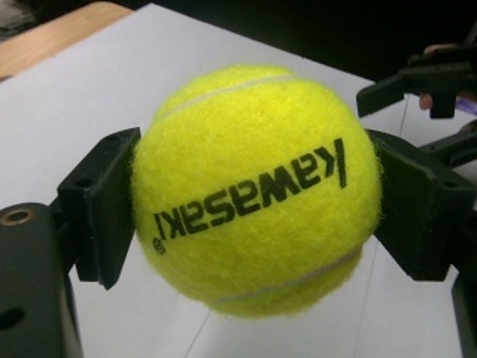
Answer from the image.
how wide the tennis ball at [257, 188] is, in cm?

My estimate is 5cm.

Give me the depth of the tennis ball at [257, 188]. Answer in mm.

The tennis ball at [257, 188] sits about 56mm away.

